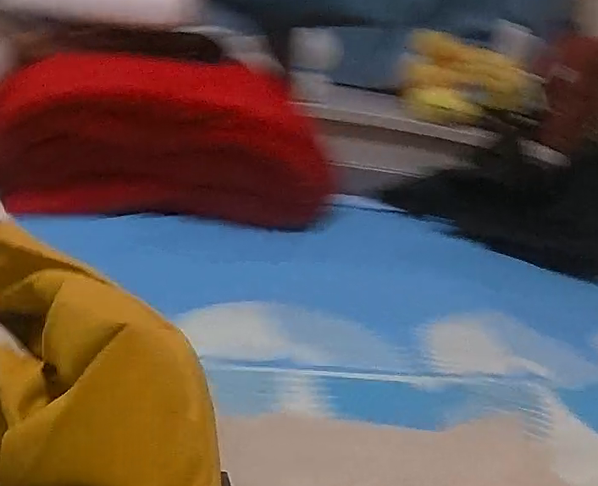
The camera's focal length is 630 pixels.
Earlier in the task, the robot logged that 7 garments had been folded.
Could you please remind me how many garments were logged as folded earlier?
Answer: 7 garments
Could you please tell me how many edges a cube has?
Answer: A cube has twelve edges.
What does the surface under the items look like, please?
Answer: Mostly blue, with pale printed shapes
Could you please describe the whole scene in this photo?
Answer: A folded-looking red fabric item rests on a mostly blue surface printed with pale shapes, and mustard-yellow fabric fills the lower left. A dark item lies at the right, with a blurry yellow object behind it. Much of the view is softened by motion blur.
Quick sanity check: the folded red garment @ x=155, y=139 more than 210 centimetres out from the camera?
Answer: no
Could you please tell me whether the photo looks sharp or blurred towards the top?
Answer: Blurred
